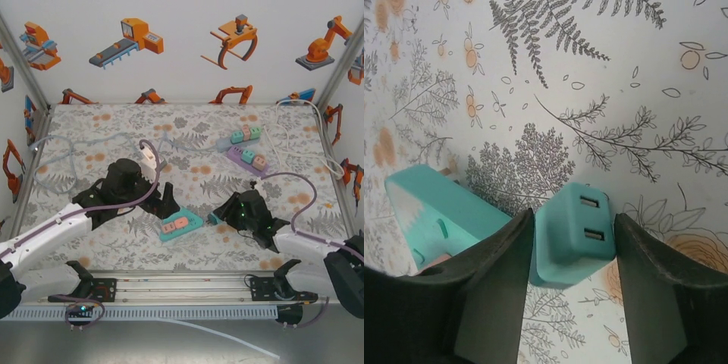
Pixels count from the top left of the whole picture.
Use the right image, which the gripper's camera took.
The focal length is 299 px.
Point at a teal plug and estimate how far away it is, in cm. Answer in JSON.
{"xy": [574, 235], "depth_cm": 13.0}
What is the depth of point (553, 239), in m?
0.140
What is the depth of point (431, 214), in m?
0.212
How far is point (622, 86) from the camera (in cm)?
14.0
